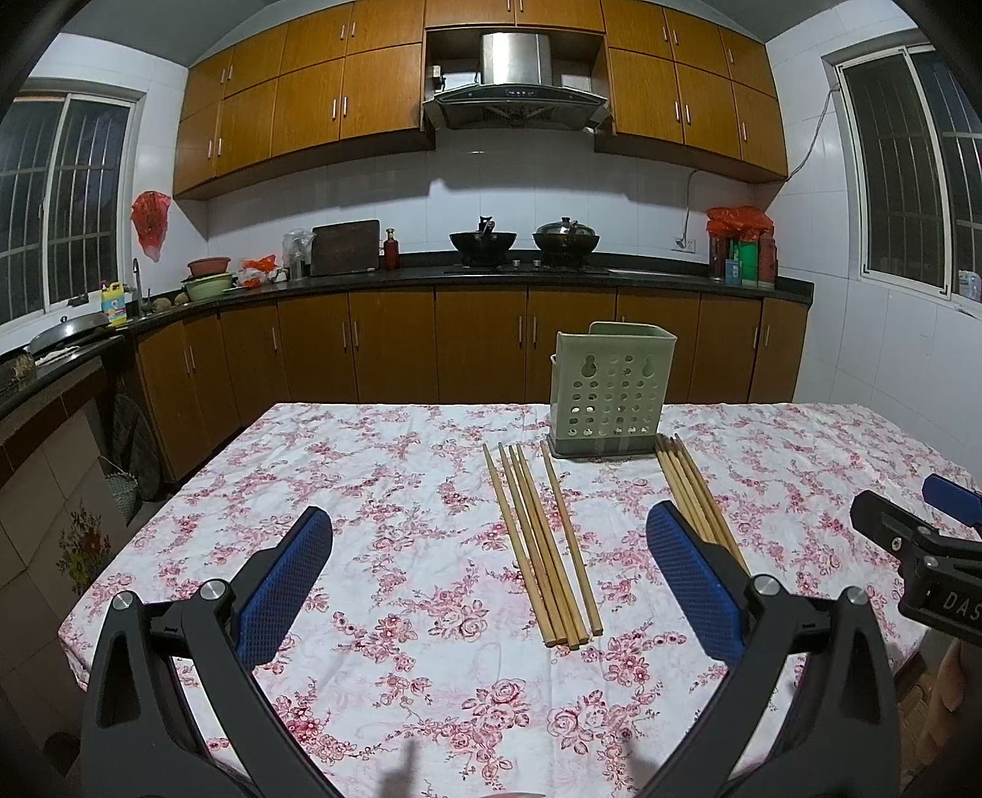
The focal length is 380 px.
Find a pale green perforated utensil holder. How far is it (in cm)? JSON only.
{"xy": [607, 390], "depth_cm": 38.9}
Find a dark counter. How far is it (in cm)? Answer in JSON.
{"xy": [429, 277], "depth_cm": 146.6}
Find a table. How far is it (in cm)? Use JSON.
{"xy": [380, 467], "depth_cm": 39.2}
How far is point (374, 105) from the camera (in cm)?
132.9
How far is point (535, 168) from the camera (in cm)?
177.0
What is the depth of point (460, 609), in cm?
22.7
